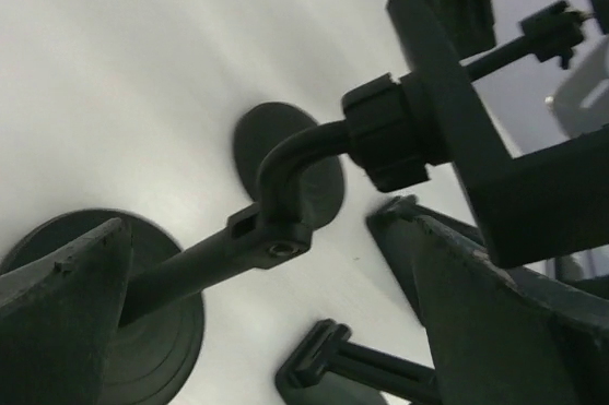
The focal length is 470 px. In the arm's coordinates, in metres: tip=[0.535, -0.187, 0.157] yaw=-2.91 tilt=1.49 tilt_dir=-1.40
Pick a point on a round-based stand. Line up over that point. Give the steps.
Round-based stand: pixel (154, 346)
Going straight down, the gripper lands at: (270, 226)
Offset right in the picture ≈ 0.022 m (as if seen from straight overhead; perspective puts the point's pixel left of the landing spot)
Offset up in the picture ≈ -0.010 m
Picture right, in the arm's axes = (cos(yaw), sin(yaw)) = (cos(-2.91), sin(-2.91)) = (-0.973, -0.230)
Picture up, in the arm's axes = (-sin(yaw), cos(yaw)) = (0.230, -0.973)
Move = offset right · picture right + offset up · picture up = 0.022 · (-0.973, -0.230) + (-0.010) · (0.230, -0.973) = (-0.024, 0.005) m
Target = tip + move = (0.535, -0.187) + (-0.024, 0.005) = (0.511, -0.182) m
Distance to move = √((-0.024)² + 0.005²) = 0.025 m
Lined up before moving (within 0.02 m)? 0.025 ≥ 0.02, so no
